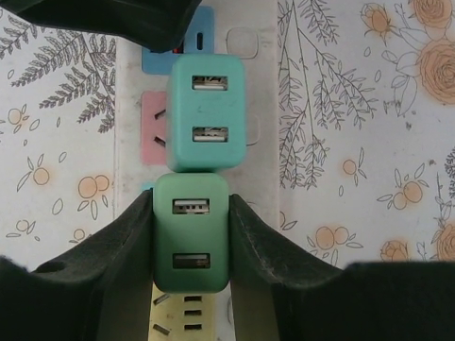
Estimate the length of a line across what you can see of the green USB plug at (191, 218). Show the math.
True span ≈ 3.9 cm
Endpoints: (191, 174), (191, 292)
Span in pixels = 292 − 174 = 118 px
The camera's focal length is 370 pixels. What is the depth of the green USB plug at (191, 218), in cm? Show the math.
Depth = focal length × true span / span in pixels = 370 × 3.9 / 118 = 12.2 cm
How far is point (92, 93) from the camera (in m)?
0.20
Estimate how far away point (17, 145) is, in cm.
19.1
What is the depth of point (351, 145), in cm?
21.5
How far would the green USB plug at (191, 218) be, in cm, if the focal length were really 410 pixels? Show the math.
Depth = focal length × true span / span in pixels = 410 × 3.9 / 118 = 13.6 cm
